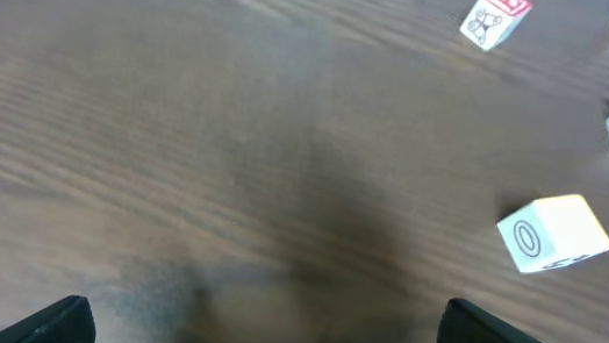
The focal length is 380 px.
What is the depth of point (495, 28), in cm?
27.7
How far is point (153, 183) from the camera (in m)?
0.203
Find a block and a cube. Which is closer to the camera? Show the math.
Block: at (553, 234), depth ~ 18.1 cm
Cube: at (501, 8), depth ~ 27.0 cm
Compare the depths: 18.1 < 27.0
Closer: block
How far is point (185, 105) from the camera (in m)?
0.231
